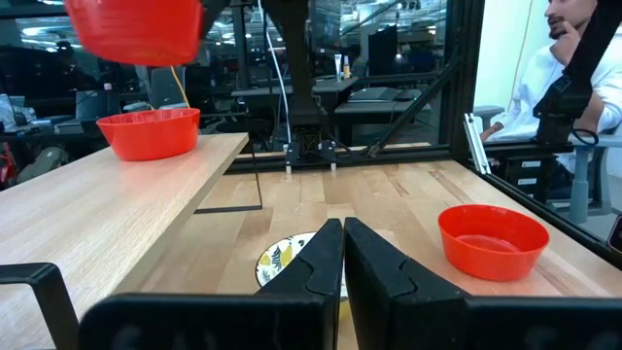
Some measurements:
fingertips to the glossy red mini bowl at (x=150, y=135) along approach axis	10.3 inches.
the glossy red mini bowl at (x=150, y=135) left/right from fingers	7.9 inches left.
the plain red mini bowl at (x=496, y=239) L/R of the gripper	Right.
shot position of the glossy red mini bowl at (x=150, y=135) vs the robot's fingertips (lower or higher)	Higher.
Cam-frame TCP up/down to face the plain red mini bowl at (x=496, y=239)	Down.
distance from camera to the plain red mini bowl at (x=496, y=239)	16.8 inches.
